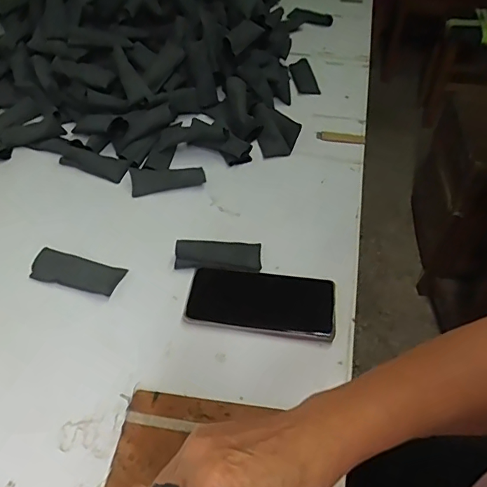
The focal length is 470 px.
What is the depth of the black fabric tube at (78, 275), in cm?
54.0
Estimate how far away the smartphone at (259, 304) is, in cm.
51.3
